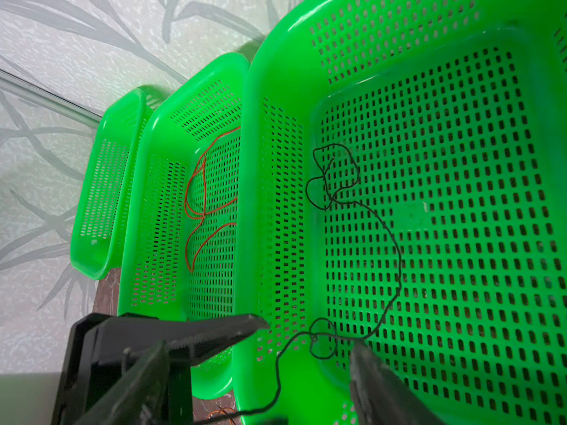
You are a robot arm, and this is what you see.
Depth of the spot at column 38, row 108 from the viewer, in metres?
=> It's roughly 0.551 m from the lens.
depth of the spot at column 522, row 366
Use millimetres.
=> 187 mm or so.
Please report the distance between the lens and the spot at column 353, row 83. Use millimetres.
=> Looks like 292 mm.
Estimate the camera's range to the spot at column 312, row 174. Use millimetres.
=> It's roughly 298 mm from the lens.
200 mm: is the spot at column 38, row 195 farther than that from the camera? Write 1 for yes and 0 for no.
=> 1
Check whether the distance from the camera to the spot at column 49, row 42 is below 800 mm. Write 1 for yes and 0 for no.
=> 1
